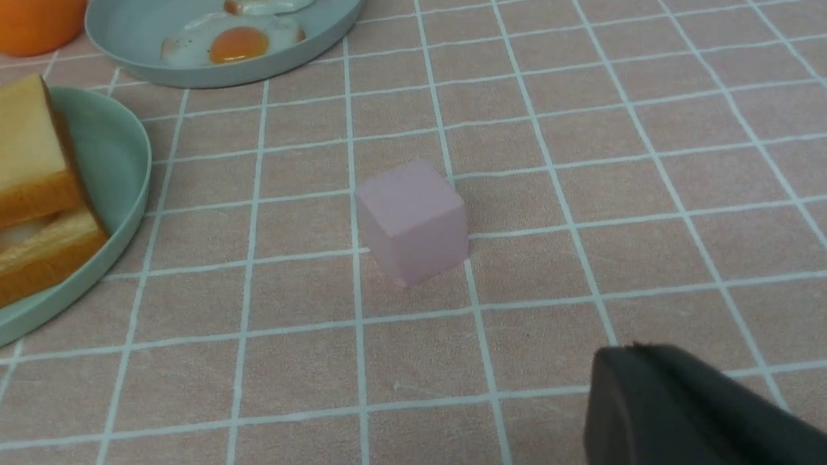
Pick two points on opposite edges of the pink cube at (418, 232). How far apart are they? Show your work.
True size ≈ 4.7 cm
Edges: (389, 170), (438, 273)
Size in the image = √((438 − 389)² + (273 − 170)²) = 114 px
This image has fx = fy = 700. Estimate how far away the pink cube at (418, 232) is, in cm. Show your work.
Depth = focal length × true size / size in the image = 700 × 4.7 / 114 = 28.9 cm
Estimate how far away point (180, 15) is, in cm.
47.6
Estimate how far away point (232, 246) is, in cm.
32.4
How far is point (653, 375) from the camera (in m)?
0.10
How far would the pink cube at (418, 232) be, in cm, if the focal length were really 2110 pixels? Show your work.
Depth = focal length × true size / size in the image = 2110 × 4.7 / 114 = 87.0 cm
